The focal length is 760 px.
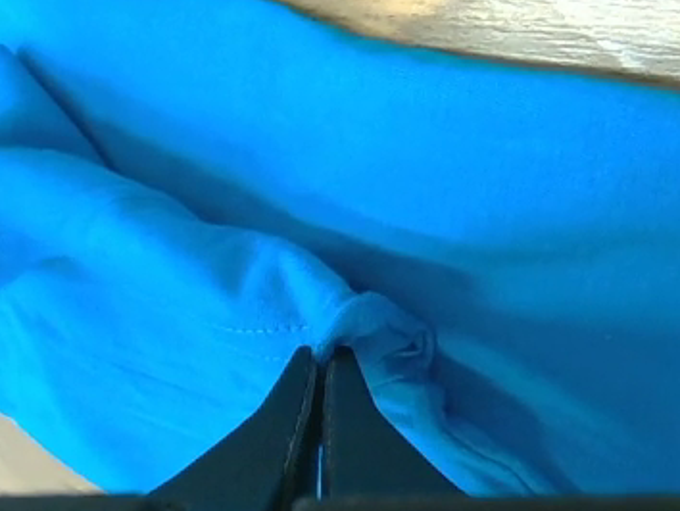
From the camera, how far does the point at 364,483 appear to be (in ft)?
0.270

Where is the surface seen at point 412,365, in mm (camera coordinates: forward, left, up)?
(156, -15, -23)

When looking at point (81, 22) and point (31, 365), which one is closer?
point (81, 22)

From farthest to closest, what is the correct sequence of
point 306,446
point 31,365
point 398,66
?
point 31,365 → point 398,66 → point 306,446

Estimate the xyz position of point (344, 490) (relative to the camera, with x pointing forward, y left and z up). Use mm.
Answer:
(80, -1, -25)

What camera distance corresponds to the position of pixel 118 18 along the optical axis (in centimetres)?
20.3

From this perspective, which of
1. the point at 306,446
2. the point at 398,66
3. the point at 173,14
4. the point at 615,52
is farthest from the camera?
the point at 173,14

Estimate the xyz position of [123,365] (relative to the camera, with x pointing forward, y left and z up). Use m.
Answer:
(0.234, 0.066, -0.034)

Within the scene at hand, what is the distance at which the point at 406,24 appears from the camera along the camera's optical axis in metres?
0.150

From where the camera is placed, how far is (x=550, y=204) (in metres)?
0.132

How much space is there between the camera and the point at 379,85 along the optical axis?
150 millimetres

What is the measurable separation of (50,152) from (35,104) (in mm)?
18

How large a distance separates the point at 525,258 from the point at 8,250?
0.161 meters

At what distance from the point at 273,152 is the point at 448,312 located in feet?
0.183

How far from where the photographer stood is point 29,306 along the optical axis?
0.256 metres

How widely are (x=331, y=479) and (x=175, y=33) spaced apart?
0.138 meters

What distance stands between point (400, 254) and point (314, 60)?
4.5 centimetres

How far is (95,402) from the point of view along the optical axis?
0.833ft

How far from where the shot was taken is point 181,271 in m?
0.177

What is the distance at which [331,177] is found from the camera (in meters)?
0.166

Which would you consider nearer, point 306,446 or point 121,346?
point 306,446

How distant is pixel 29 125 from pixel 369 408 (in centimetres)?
15.3

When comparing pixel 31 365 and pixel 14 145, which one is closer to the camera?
pixel 14 145
